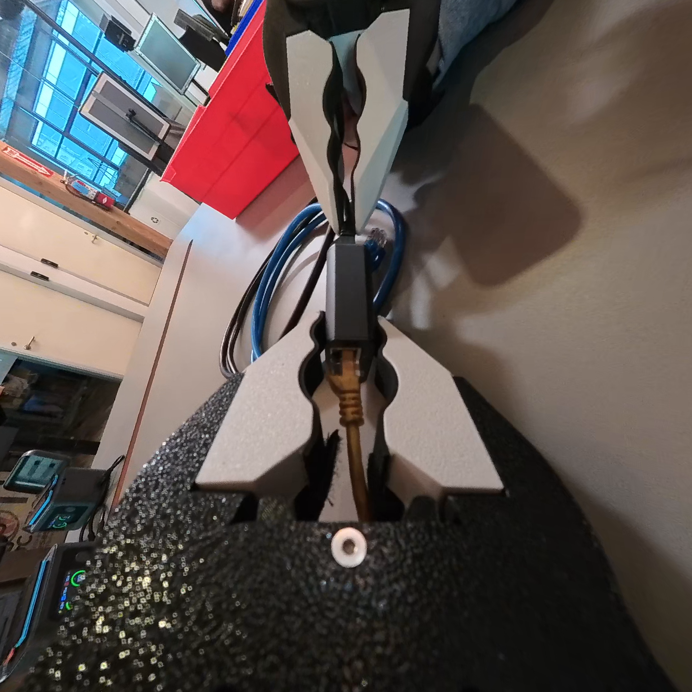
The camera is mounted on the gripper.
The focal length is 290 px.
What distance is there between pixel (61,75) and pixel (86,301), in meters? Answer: My estimate is 3.094 meters.
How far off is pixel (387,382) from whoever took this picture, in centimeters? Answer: 9.9 centimeters from the camera.
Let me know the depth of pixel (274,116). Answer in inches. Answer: Its depth is about 13.2 inches.
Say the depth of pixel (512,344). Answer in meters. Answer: That's 0.118 meters.
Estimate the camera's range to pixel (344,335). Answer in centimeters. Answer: Pixel (344,335) sits about 11.3 centimeters away.
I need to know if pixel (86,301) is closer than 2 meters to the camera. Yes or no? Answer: no
